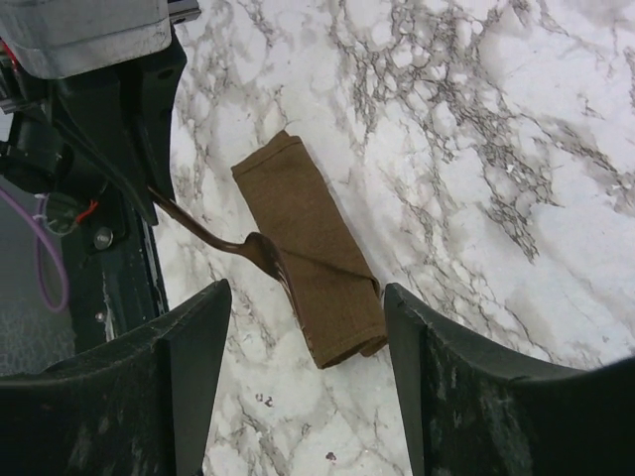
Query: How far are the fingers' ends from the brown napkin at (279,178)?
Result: about 28.6 cm
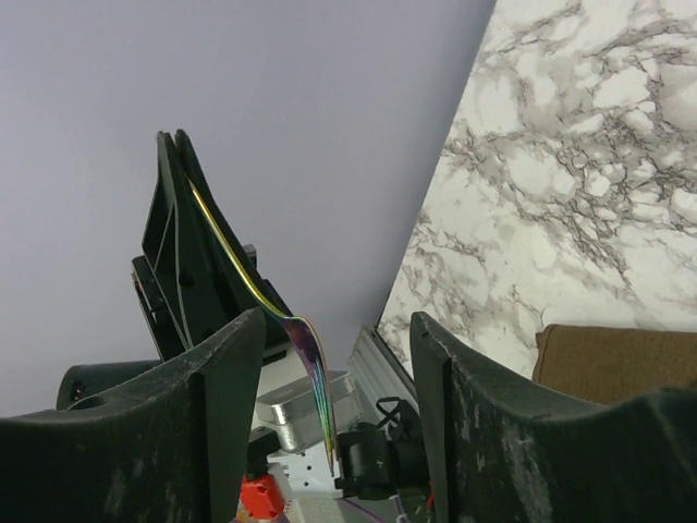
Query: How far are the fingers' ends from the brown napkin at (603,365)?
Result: about 32.9 cm
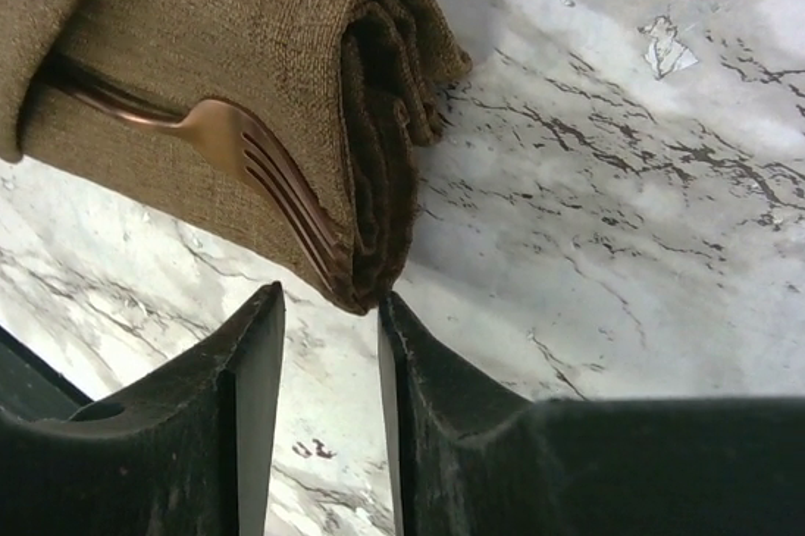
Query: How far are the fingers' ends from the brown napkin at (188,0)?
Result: about 7.9 cm
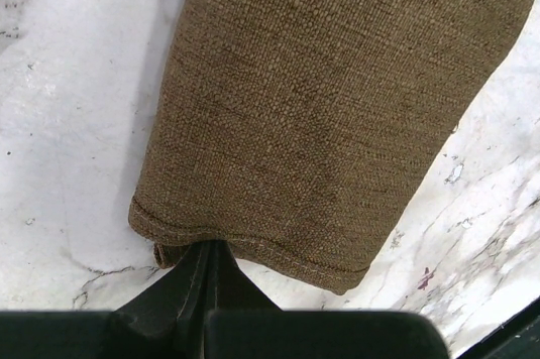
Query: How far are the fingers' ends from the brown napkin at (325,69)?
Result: about 7.6 cm
